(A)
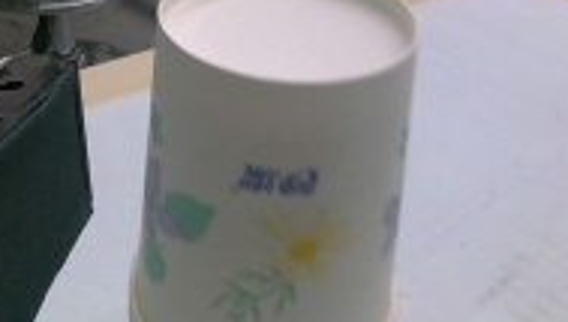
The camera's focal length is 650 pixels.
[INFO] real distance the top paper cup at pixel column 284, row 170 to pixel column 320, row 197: 1.0 centimeters
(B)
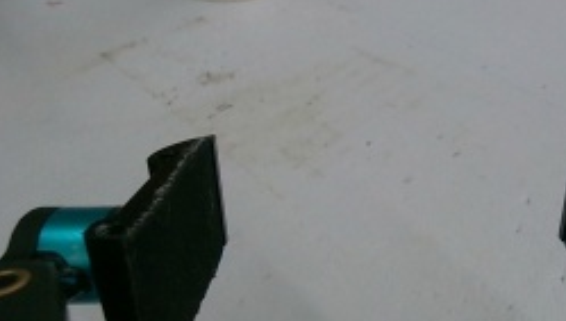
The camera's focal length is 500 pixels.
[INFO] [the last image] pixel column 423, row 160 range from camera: 23.7 centimeters
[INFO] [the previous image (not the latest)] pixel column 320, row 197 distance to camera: 12.5 centimeters
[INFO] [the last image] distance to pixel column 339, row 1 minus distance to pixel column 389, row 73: 7.6 centimeters
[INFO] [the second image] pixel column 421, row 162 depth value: 23.6 centimeters
